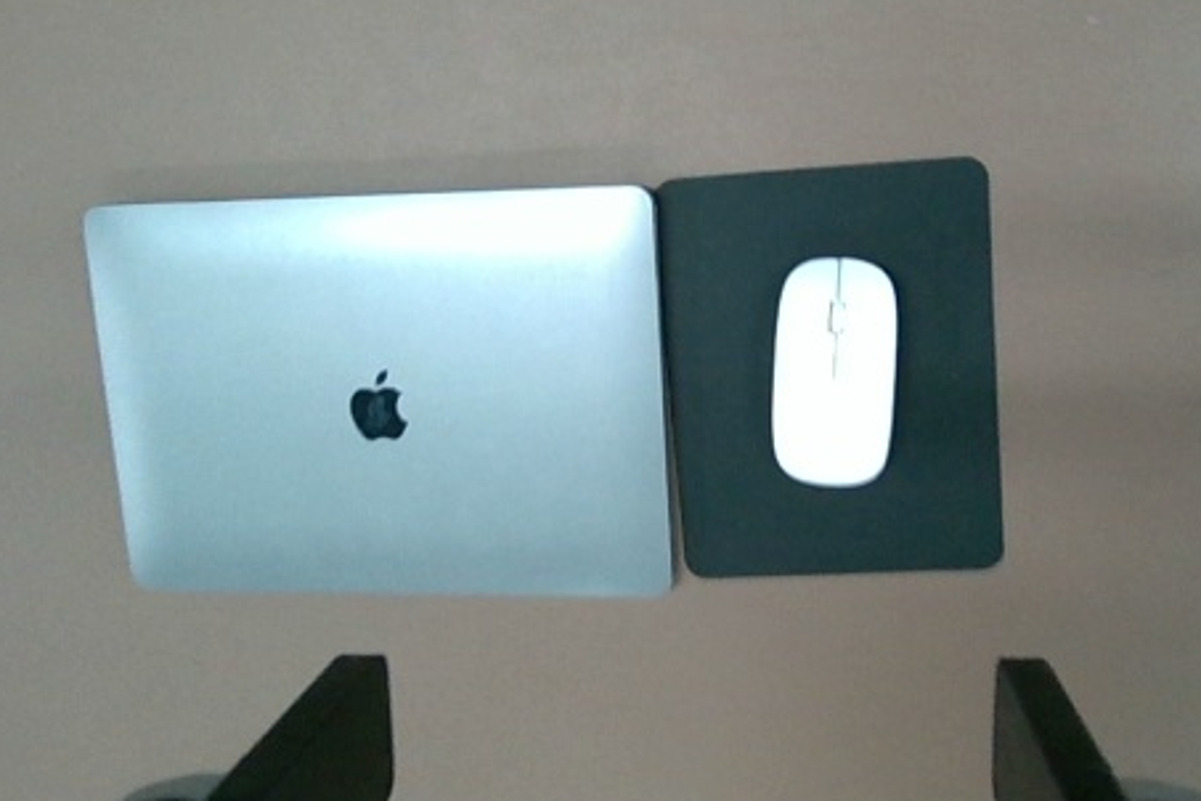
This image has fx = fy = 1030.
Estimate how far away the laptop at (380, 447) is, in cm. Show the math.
Actual size ≈ 21.0 cm
Endpoints: (372, 198), (386, 592)
Apparent size = √((386 − 372)² + (592 − 198)²) = 394 px
Distance = focal length × actual size / apparent size = 1030 × 21.0 / 394 = 54.9 cm
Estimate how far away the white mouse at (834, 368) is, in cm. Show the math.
Actual size ≈ 11.3 cm
Endpoints: (828, 487), (840, 259)
Apparent size = √((840 − 828)² + (487 − 259)²) = 228 px
Distance = focal length × actual size / apparent size = 1030 × 11.3 / 228 = 51.0 cm
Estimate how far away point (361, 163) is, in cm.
52.2
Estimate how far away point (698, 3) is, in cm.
49.5
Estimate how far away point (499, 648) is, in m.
0.56
